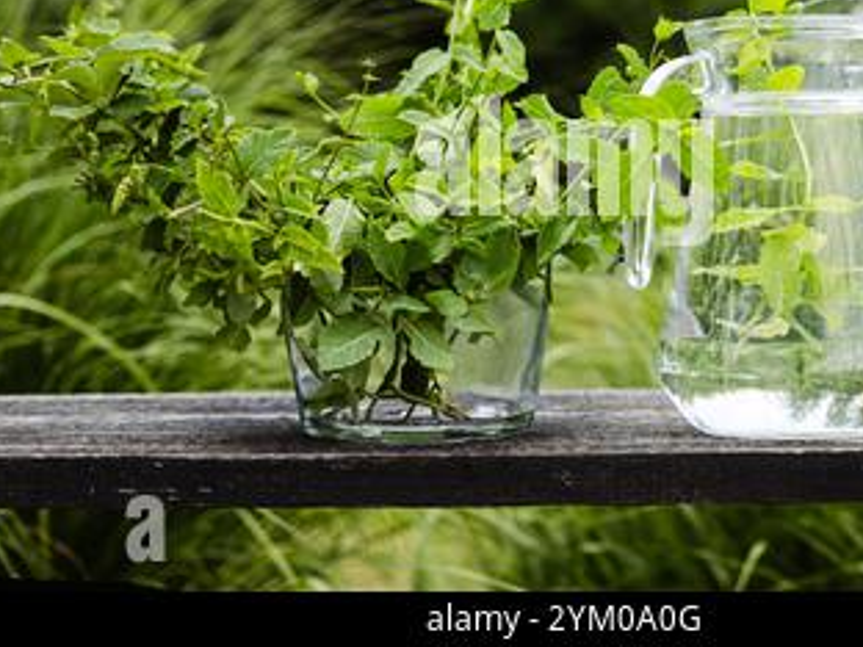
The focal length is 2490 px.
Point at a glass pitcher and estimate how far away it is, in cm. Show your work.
Position in the image: (786, 230)
Opposite edges: (786, 435), (792, 15)
Span in pixels = √((792 − 786)² + (435 − 15)²) = 420 px
Physical span ≈ 21.8 cm
Distance from the camera = focal length × physical span / span in pixels = 2490 × 21.8 / 420 = 129.2 cm
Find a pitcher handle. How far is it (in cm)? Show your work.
Position in the image: (648, 222)
Opposite edges: (632, 286), (684, 56)
Span in pixels = √((684 − 632)² + (286 − 56)²) = 236 px
Physical span ≈ 12.3 cm
Distance from the camera = focal length × physical span / span in pixels = 2490 × 12.3 / 236 = 129.8 cm
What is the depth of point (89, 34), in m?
1.292
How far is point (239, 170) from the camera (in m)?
1.278
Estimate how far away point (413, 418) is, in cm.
132.6
